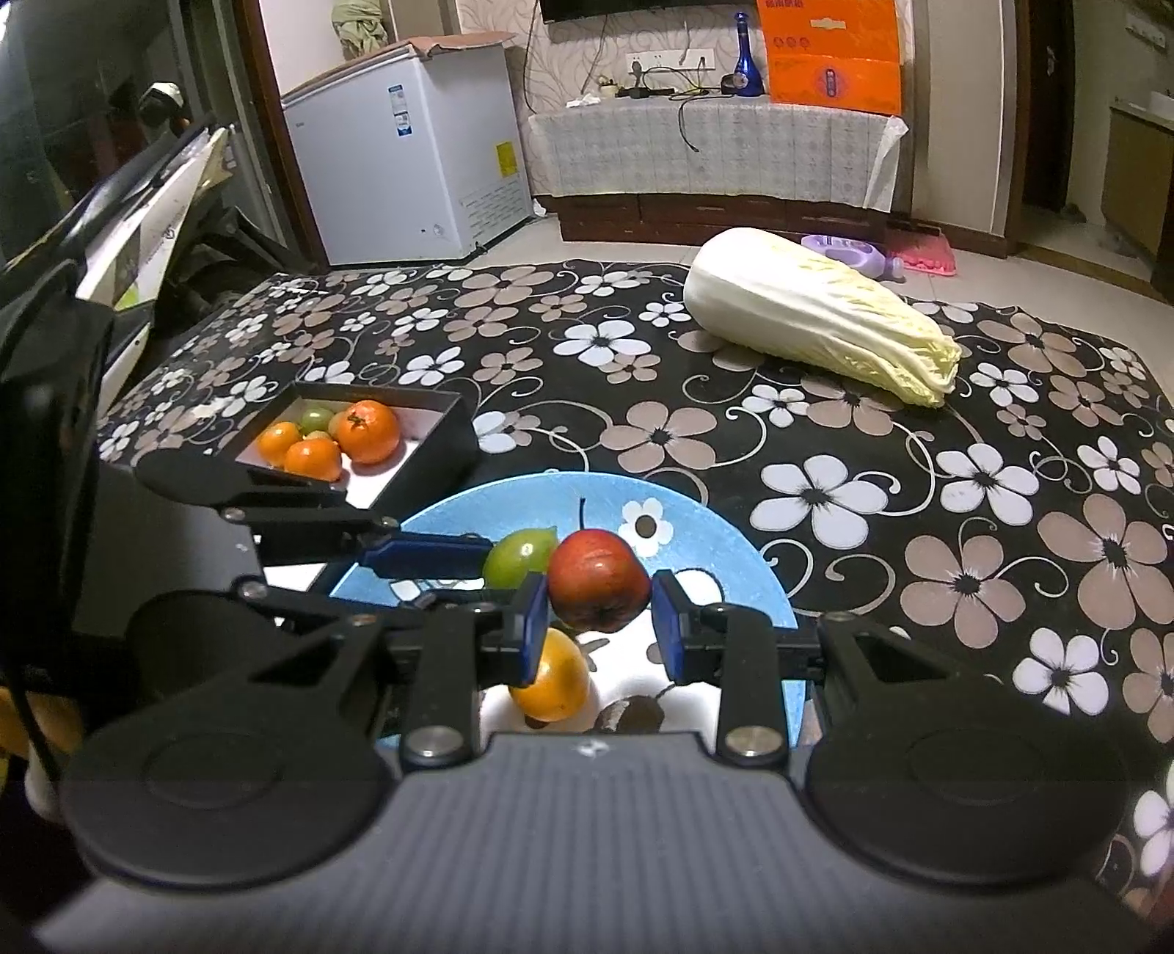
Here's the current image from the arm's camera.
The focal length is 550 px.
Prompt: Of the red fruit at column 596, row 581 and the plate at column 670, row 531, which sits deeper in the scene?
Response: The plate is further away.

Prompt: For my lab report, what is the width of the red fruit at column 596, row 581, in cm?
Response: roughly 2.8 centimeters

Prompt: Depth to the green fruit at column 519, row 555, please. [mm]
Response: About 205 millimeters.

